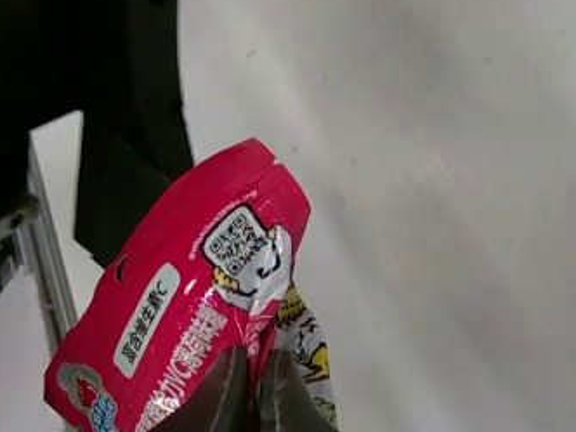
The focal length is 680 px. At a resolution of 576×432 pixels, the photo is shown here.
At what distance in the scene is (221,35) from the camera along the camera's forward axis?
1.260 ft

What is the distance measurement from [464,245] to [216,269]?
0.133 metres

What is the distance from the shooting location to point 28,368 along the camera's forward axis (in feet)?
1.564

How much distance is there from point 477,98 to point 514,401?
11.4 centimetres

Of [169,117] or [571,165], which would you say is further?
[571,165]

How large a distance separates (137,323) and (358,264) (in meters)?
0.143

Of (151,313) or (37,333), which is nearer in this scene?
(151,313)

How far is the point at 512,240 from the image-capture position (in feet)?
0.791

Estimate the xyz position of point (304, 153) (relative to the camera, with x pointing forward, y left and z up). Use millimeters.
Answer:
(322, -8, 28)

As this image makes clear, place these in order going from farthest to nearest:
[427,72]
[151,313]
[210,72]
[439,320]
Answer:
[210,72]
[427,72]
[439,320]
[151,313]

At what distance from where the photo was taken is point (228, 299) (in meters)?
0.147

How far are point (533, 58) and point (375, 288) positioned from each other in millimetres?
105

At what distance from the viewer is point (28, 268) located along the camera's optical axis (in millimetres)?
502

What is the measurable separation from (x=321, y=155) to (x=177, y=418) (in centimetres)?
22.5

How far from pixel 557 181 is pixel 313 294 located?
11.5cm

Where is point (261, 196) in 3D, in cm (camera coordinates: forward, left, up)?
(15.1, 0.6, 0.4)

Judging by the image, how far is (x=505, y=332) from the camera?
0.235 meters

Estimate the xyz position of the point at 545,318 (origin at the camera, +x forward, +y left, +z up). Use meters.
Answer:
(0.227, -0.087, -0.035)

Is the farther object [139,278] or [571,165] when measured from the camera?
[571,165]

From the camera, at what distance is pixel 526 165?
9.59 inches

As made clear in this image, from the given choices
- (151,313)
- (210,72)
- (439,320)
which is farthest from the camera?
(210,72)

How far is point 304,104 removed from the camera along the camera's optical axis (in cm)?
32.9

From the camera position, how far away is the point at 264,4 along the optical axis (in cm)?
36.3
